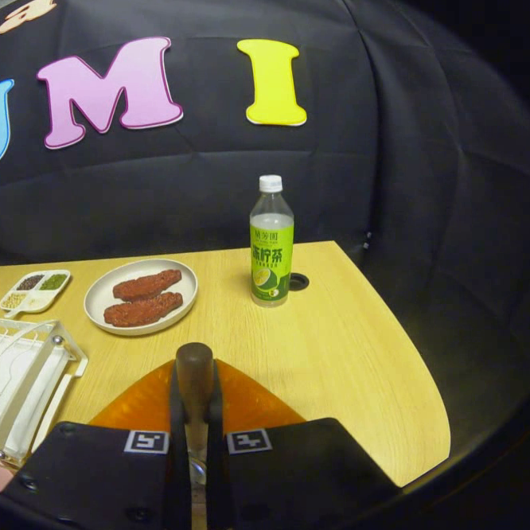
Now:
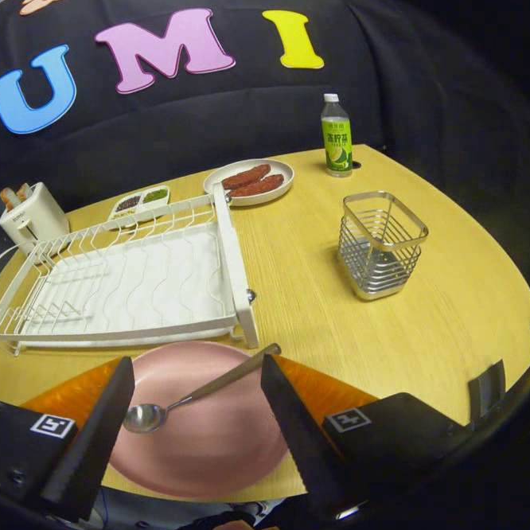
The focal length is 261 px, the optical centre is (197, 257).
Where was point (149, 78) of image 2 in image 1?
[79, 131]
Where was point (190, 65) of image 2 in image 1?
[126, 117]
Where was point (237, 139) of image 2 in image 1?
[170, 219]
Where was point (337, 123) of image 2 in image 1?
[268, 231]
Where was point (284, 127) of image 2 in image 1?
[233, 209]
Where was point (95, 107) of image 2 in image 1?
[24, 161]
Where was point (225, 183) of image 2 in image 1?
[117, 290]
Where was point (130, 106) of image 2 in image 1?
[56, 164]
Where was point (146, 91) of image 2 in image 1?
[73, 148]
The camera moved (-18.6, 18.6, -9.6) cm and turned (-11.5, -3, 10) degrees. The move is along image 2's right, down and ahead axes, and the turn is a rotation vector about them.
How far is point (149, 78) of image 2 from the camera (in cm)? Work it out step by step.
Match in image 1: (79, 131)
Lens distortion: too large to triangulate
Estimated depth ~ 55.2 cm
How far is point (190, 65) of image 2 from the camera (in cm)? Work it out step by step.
Match in image 1: (126, 117)
Lens distortion: too large to triangulate
Estimated depth ~ 53.6 cm
